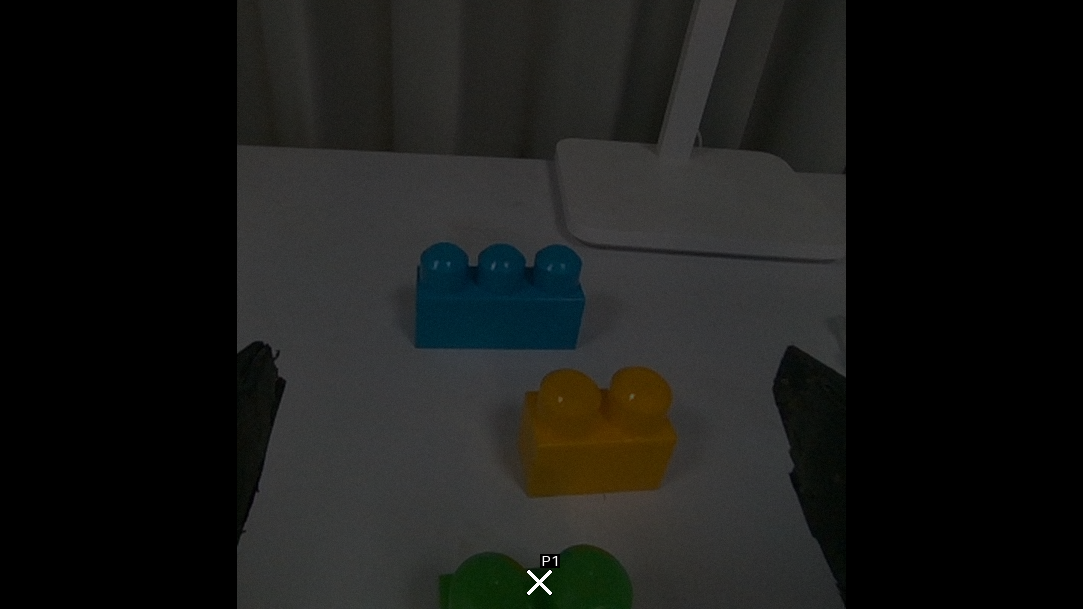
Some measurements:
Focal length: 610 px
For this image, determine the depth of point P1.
0.203 m

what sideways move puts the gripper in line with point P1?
right by 0.015 m

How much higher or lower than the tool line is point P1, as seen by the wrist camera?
down by 0.131 m

